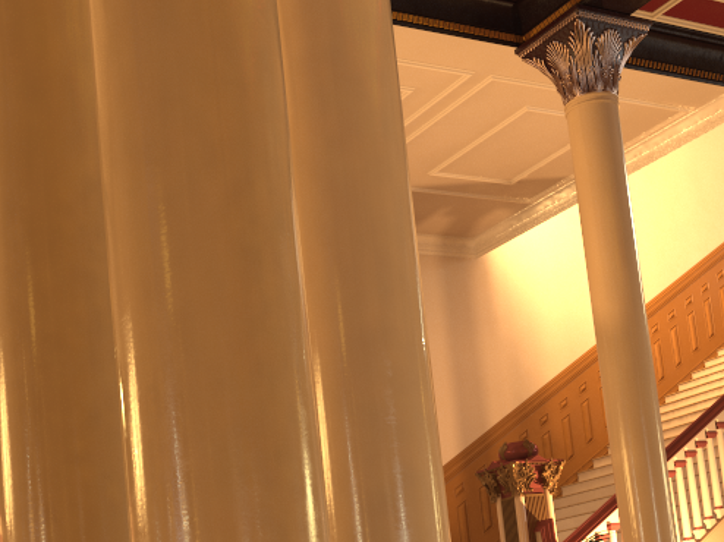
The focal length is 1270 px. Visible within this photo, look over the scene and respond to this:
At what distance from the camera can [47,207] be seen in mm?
2991

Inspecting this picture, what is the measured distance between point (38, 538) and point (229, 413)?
2.91ft

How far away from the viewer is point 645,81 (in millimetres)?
10893

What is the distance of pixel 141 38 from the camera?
7.64 feet

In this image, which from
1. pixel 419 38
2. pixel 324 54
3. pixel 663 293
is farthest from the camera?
pixel 663 293

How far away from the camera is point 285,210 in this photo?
232 cm

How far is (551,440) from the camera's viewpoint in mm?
14225

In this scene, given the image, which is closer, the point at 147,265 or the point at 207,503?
the point at 207,503

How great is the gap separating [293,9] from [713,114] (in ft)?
28.1

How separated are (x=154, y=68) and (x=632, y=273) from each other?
252 inches

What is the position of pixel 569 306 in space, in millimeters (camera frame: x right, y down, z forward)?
(2443, 430, 14968)

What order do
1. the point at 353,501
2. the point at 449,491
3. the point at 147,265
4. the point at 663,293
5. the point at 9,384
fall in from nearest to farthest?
the point at 147,265
the point at 9,384
the point at 353,501
the point at 449,491
the point at 663,293

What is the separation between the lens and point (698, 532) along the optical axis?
9806mm

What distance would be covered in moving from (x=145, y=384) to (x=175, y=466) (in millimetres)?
158

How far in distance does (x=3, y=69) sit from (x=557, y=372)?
1201 centimetres

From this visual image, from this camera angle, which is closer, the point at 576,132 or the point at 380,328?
the point at 380,328

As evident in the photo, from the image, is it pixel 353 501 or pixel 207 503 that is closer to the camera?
pixel 207 503

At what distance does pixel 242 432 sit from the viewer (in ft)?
6.96

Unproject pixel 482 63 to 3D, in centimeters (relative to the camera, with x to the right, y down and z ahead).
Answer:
(93, -158, 1024)

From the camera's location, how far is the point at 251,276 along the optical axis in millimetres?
2215

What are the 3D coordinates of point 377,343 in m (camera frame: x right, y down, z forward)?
(0.04, 0.19, 3.32)

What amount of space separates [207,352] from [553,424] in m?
12.5

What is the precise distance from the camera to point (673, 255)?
16.1 metres
